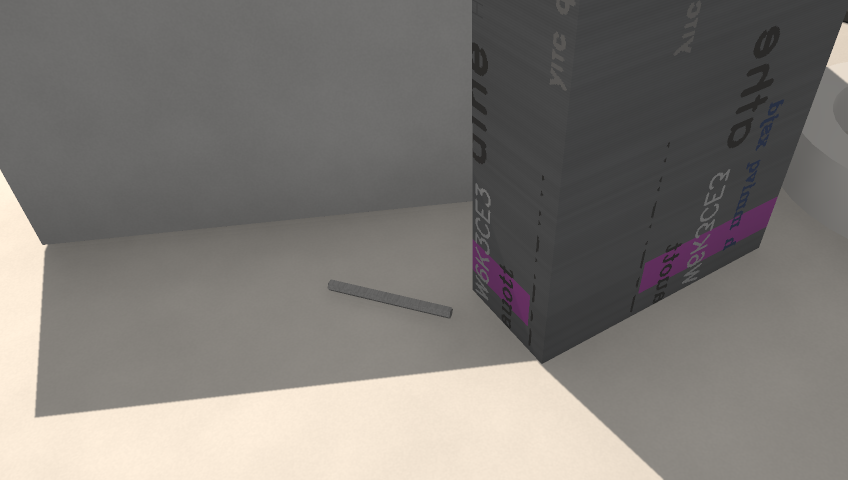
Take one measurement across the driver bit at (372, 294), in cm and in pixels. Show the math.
Actual span ≈ 4.3 cm
Edges: (328, 284), (451, 313)
Span in pixels = √((451 - 328)² + (313 - 284)²) = 126 px
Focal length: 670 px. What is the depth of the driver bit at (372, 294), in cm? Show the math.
Depth = focal length × actual span / span in pixels = 670 × 4.3 / 126 = 22.9 cm
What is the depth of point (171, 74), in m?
0.21
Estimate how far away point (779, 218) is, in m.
0.24
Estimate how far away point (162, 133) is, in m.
0.22
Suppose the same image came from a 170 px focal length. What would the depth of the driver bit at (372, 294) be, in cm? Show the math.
Depth = focal length × actual span / span in pixels = 170 × 4.3 / 126 = 5.8 cm
